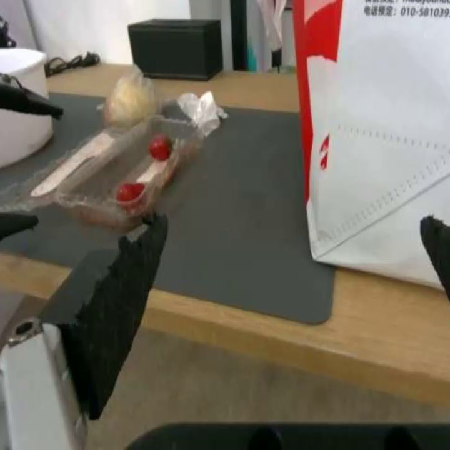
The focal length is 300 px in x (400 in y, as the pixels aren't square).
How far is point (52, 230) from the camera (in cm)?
33.1
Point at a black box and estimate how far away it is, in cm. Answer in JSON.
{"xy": [169, 49], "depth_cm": 74.7}
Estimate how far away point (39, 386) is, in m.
0.061
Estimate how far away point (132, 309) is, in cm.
9.7
